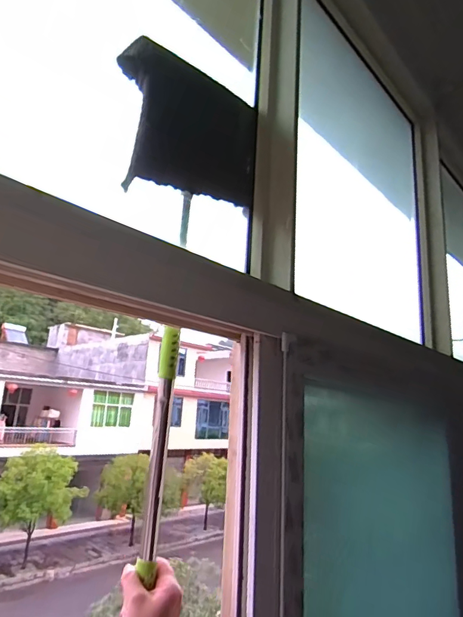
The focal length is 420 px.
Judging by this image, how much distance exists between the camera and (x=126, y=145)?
0.557 meters

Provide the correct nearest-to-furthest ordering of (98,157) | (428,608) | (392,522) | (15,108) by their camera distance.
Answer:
(15,108)
(98,157)
(428,608)
(392,522)

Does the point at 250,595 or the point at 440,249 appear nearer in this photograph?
the point at 250,595

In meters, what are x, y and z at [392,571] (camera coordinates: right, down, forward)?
(0.374, 0.612, 0.988)

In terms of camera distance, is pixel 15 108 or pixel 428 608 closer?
pixel 15 108

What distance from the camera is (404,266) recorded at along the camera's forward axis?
3.802 feet

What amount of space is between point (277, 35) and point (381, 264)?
68.9 centimetres

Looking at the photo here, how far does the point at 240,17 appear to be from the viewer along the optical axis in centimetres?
83.0

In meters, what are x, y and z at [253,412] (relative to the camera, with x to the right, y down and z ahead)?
(0.028, 0.133, 0.547)

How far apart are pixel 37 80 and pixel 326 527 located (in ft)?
3.838

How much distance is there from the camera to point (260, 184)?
0.664 meters

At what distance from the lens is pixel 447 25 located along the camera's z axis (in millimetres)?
1102

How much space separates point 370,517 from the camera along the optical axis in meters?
1.067

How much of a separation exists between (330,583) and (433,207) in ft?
3.339

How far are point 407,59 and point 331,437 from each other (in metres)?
1.080

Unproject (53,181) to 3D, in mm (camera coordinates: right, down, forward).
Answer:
(-216, -154, 514)

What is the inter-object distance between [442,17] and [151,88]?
3.182 ft

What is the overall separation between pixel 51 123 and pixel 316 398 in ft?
3.366

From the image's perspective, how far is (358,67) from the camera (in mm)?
1143

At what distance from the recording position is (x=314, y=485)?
1.195 m

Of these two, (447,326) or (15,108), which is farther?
(447,326)

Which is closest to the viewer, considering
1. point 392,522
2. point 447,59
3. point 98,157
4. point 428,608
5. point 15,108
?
point 15,108

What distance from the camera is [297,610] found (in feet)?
1.694
